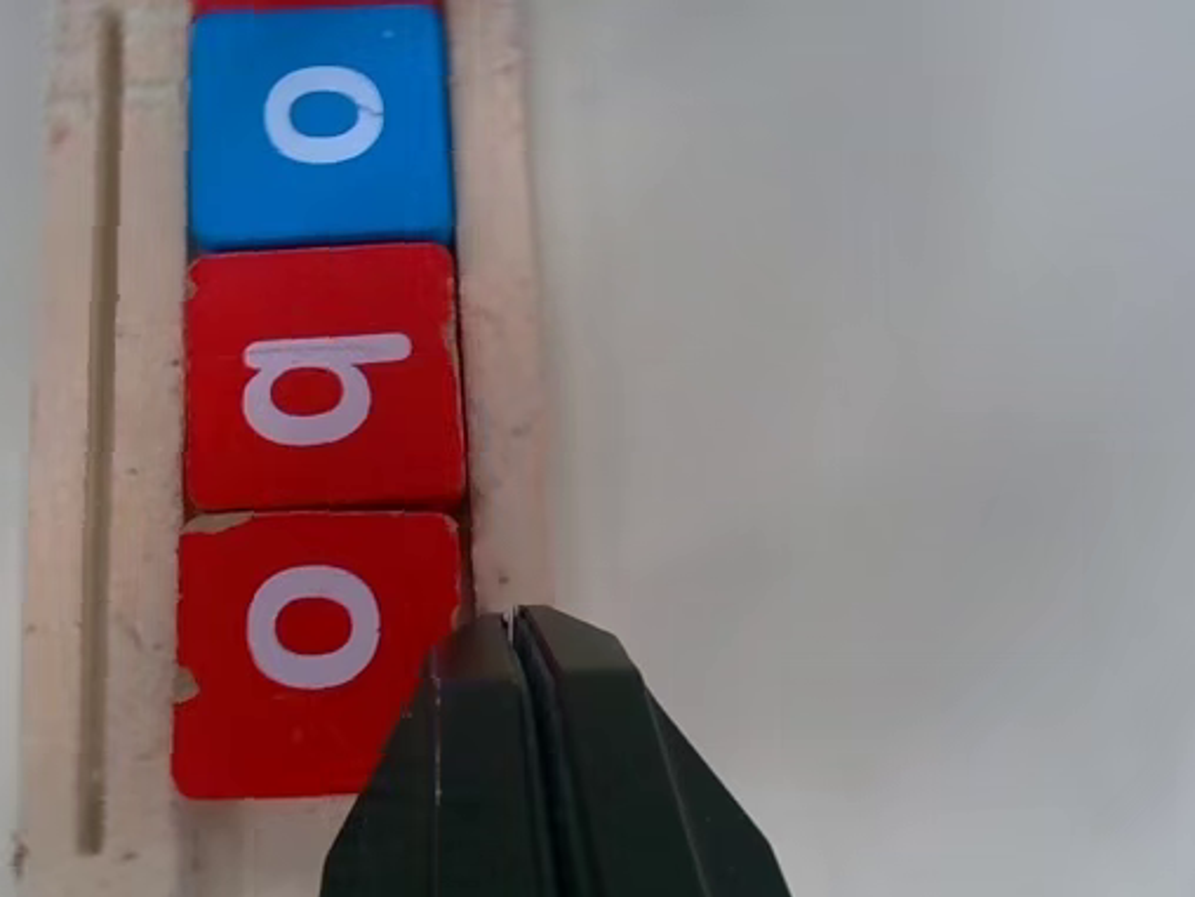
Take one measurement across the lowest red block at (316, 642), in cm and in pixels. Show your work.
True span ≈ 3.0 cm
Opposite edges: (316, 514), (316, 794)
Span in the image = 794 - 514 = 280 px
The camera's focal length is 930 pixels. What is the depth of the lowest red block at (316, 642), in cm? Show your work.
Distance from the camera = focal length × true span / span in the image = 930 × 3.0 / 280 = 10.0 cm
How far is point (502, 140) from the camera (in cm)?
11.8
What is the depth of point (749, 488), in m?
0.12
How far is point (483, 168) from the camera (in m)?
0.12
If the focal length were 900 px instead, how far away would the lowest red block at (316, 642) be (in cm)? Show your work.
Distance from the camera = focal length × true span / span in the image = 900 × 3.0 / 280 = 9.6 cm
